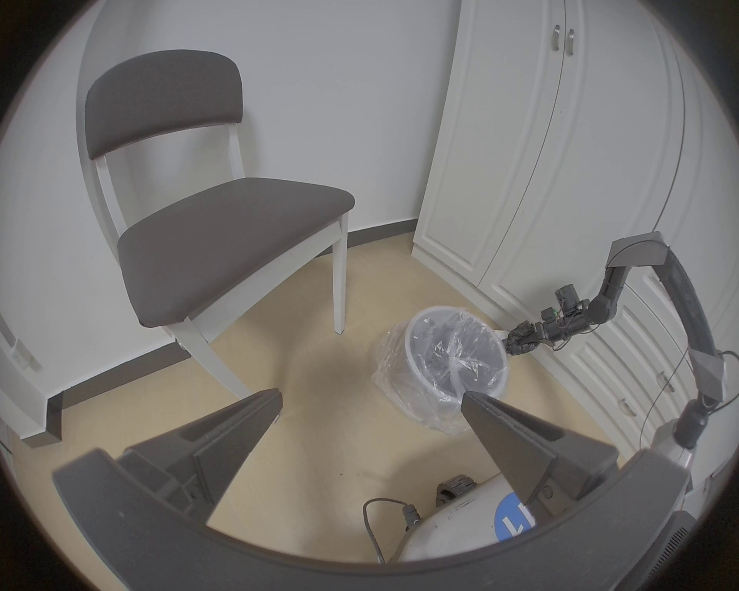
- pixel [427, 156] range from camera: 93 cm
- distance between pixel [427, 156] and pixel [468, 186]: 46 cm
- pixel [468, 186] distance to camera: 64 cm
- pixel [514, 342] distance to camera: 51 cm
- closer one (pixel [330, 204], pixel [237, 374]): pixel [330, 204]
